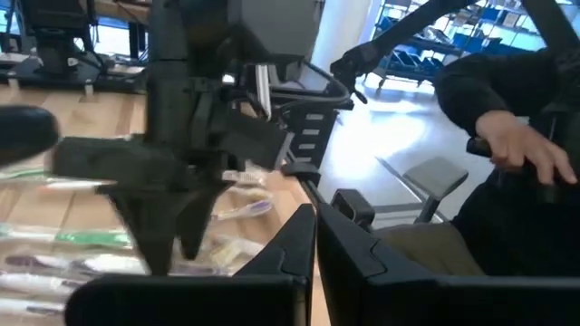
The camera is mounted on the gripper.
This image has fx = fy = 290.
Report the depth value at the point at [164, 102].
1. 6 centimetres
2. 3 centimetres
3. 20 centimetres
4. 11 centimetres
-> 3
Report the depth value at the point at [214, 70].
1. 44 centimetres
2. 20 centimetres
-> 2
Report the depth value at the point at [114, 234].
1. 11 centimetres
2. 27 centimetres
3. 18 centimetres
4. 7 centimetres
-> 2
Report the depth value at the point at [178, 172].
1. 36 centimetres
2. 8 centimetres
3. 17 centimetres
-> 3
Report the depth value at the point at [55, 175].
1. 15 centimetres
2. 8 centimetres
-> 1
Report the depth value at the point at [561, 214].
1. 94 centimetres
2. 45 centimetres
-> 2
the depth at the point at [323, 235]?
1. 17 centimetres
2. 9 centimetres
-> 2
